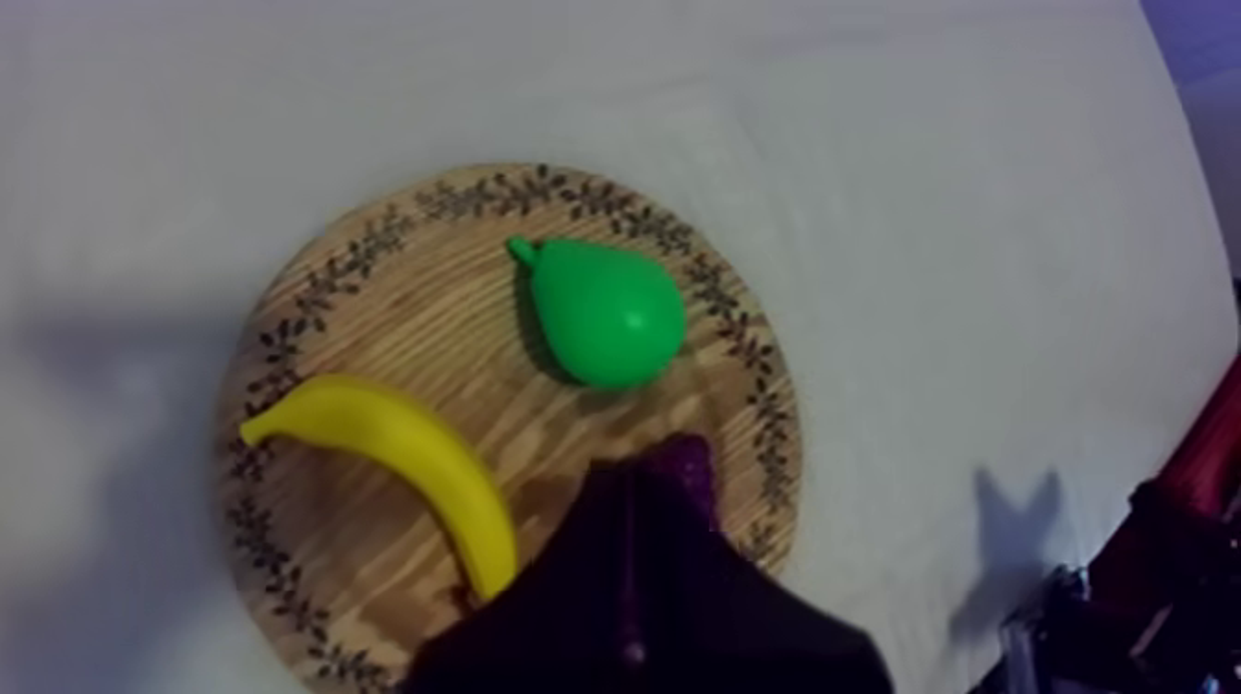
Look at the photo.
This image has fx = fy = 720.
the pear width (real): 6.8 centimetres
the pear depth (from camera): 34.6 centimetres
